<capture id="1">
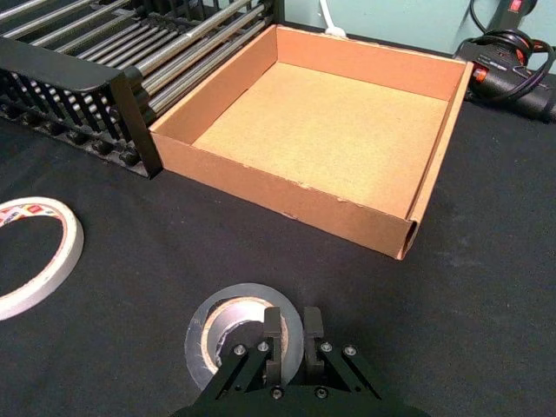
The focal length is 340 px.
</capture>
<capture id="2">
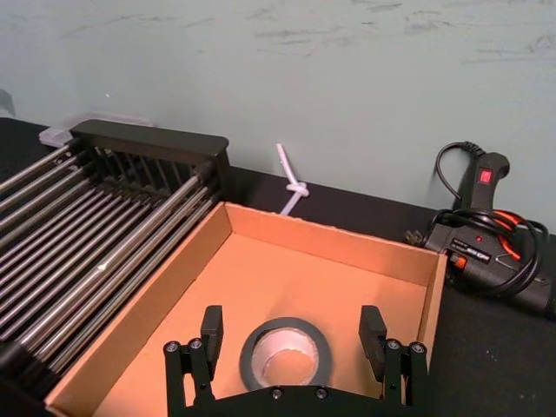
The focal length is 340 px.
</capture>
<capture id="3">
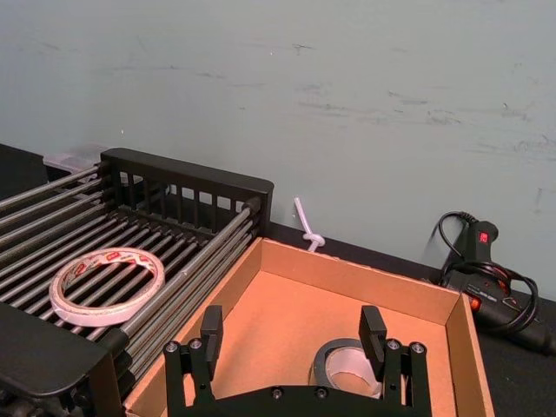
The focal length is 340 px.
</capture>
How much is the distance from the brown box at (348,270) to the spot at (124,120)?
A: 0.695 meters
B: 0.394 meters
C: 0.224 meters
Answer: B: 0.394 meters
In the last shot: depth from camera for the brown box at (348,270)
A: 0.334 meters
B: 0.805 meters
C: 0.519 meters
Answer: A: 0.334 meters
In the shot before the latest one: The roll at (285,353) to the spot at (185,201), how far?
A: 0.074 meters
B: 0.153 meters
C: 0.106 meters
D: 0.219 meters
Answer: B: 0.153 meters
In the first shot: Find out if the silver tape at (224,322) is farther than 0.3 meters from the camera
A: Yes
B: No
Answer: B: No
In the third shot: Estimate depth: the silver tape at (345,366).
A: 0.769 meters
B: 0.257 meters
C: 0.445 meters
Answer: B: 0.257 meters
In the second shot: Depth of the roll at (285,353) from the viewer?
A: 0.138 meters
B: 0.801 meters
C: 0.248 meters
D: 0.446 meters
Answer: C: 0.248 meters
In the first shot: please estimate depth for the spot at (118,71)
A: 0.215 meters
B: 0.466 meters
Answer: A: 0.215 meters
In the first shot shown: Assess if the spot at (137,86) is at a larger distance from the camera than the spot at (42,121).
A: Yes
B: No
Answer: B: No
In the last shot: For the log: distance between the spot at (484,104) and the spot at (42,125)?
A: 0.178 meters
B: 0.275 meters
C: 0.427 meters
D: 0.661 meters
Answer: D: 0.661 meters
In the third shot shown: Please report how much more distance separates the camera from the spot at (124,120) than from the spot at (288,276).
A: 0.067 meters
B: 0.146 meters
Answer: B: 0.146 meters
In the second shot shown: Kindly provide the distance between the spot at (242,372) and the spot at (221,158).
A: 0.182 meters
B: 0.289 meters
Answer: A: 0.182 meters
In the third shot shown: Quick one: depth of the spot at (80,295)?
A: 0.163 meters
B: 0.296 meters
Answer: B: 0.296 meters
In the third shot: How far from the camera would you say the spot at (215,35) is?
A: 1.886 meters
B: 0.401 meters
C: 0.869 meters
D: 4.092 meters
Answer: B: 0.401 meters
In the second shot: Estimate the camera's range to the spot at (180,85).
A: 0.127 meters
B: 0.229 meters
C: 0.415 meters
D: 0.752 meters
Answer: C: 0.415 meters
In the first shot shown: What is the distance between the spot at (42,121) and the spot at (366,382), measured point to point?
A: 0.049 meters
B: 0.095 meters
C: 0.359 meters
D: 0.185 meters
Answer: C: 0.359 meters
